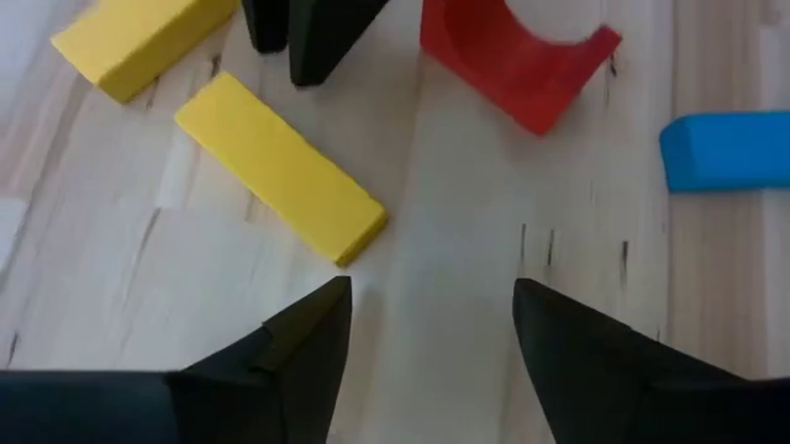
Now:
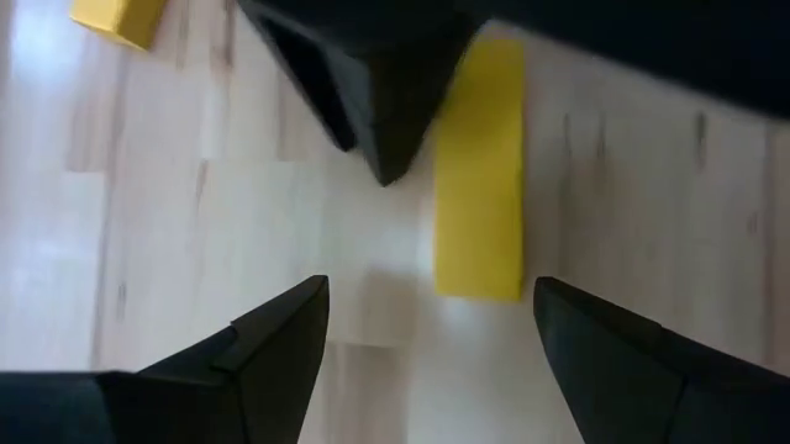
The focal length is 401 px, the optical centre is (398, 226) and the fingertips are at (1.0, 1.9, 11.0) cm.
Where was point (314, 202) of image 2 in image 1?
[277, 268]
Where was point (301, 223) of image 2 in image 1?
[260, 288]
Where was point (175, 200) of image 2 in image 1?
[114, 245]
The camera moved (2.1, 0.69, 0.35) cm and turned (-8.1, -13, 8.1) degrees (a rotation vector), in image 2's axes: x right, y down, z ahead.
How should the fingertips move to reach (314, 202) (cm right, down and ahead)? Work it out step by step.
Same point in image 1: (277, 268)
Lens distortion: small
Corrected for the turn = (277, 268) rotated by (8.1, 13, -8.1) degrees = (375, 220)
Shift in x = 375 − 314 = 61 px
Pixels from centre = 375 − 398 = -23 px
Depth = (focal length × move right − pixels from centre × move ahead) ÷ shift = (401 × 2.1 − (-23) × 0.35) ÷ 61 = (842.1 − (-8.05)) ÷ 61 = 850.15 ÷ 61 = 13.9 cm
Right of the camera = (x − centre x) × depth ÷ focal length = (314 − 398) × 13.9 ÷ 401 = -2.9 cm
Down from the camera = (y − centre y) × depth ÷ focal length = (202 − 226) × 13.9 ÷ 401 = -0.8 cm
From the fingertips = (right, down, depth) − fingertips = (-2.9, -0.8, 13.9) − (1.0, 1.9, 11.0) = (-3.9, -2.7, 2.9) cm
Is that point where the fingertips would close? no
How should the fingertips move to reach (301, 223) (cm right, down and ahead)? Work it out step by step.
Same point in image 1: (260, 288)
Lens distortion: small
Corrected for the turn = (260, 288) rotated by (8.1, 13, -8.1) degrees = (362, 241)
Shift in x = 362 − 301 = 61 px
Pixels from centre = 362 − 398 = -36 px
Depth = (focal length × move right − pixels from centre × move ahead) ÷ shift = (401 × 2.1 − (-36) × 0.35) ÷ 61 = (842.1 − (-12.6)) ÷ 61 = 854.7 ÷ 61 = 14.0 cm
Right of the camera = (x − centre x) × depth ÷ focal length = (301 − 398) × 14.0 ÷ 401 = -3.4 cm
Down from the camera = (y − centre y) × depth ÷ focal length = (223 − 226) × 14.0 ÷ 401 = -0.1 cm
From the fingertips = (right, down, depth) − fingertips = (-3.4, -0.1, 14.0) − (1.0, 1.9, 11.0) = (-4.4, -2.0, 3.0) cm
Is that point where the fingertips would close? no
